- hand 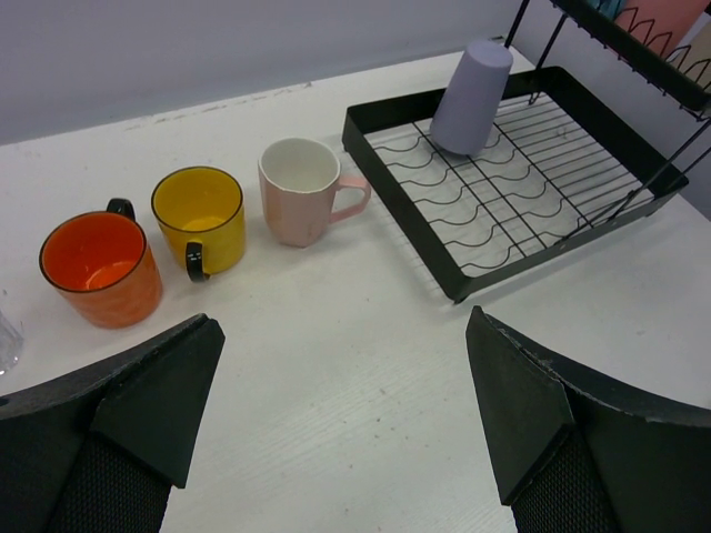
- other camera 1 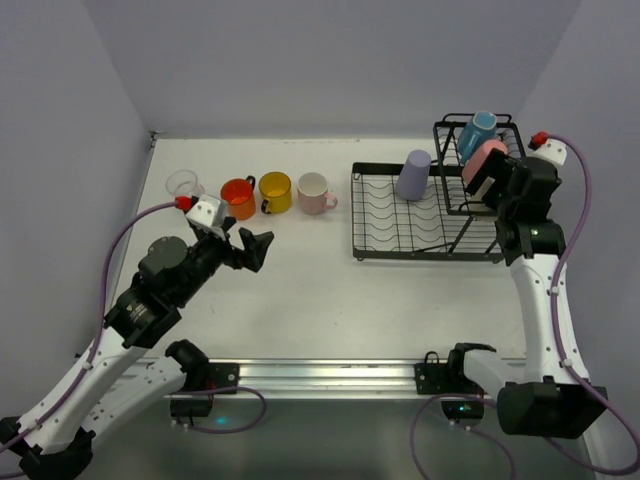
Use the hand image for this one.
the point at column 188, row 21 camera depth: 56.8 centimeters
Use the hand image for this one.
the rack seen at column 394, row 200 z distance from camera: 52.5 centimeters
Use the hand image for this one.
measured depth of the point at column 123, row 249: 43.8 centimeters
